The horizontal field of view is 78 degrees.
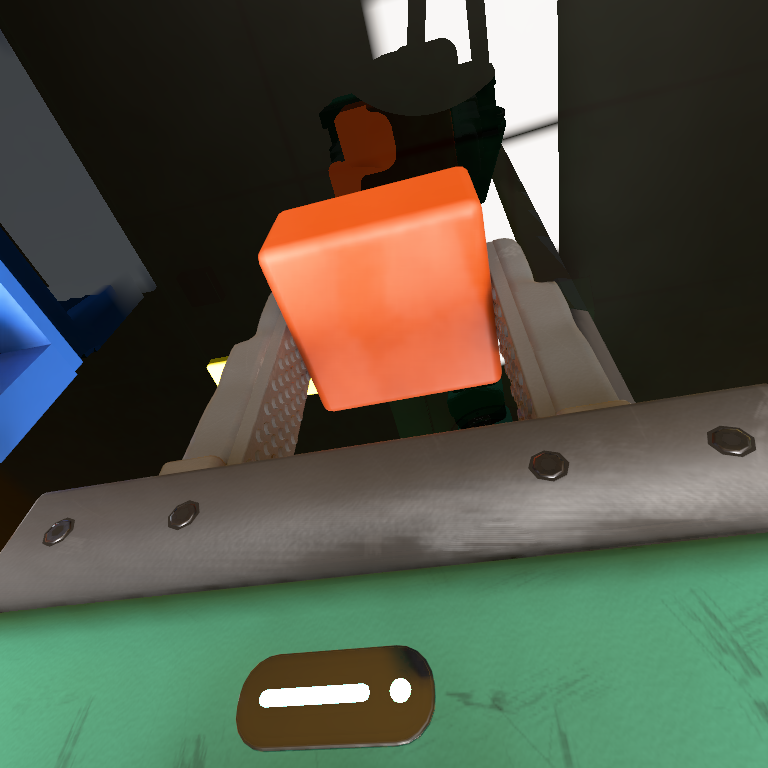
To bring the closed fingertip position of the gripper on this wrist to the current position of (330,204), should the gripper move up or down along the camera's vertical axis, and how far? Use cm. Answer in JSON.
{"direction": "up", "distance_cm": 1.9}

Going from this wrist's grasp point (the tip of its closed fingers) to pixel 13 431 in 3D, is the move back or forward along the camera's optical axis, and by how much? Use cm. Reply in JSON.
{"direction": "forward", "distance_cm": 6.0}

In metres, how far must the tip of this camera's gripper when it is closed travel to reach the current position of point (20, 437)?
0.186

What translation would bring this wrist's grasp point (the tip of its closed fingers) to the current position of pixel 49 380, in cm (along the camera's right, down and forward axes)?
(-16.7, 2.8, 8.2)

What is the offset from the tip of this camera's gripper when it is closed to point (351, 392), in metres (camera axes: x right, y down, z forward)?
(-0.013, 0.032, -0.009)

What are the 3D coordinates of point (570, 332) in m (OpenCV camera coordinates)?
(0.038, -0.011, 0.097)

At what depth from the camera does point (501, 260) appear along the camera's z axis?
0.127m

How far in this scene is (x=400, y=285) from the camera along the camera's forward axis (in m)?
0.118

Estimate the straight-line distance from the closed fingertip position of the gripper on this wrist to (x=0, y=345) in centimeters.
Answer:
21.5

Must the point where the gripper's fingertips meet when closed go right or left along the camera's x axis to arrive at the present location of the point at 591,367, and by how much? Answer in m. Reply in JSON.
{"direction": "right", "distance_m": 0.035}

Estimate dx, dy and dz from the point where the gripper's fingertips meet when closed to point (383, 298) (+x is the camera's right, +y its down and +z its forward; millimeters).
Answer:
(-4, 8, -30)

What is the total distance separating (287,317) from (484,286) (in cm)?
5.1

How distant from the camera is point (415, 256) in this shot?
0.370 ft

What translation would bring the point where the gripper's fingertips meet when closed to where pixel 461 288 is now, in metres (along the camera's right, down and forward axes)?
(0.016, 0.006, -0.032)

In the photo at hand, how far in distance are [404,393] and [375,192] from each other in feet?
0.185

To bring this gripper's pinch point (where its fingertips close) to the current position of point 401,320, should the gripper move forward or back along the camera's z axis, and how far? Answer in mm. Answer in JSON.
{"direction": "back", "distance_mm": 25}

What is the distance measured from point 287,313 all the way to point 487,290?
52mm

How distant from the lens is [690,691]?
0.126ft

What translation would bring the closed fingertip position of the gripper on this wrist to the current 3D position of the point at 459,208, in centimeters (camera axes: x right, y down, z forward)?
(1.3, -1.0, -4.4)

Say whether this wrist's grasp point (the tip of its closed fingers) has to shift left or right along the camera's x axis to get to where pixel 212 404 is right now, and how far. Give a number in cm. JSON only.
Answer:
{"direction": "left", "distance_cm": 4.3}
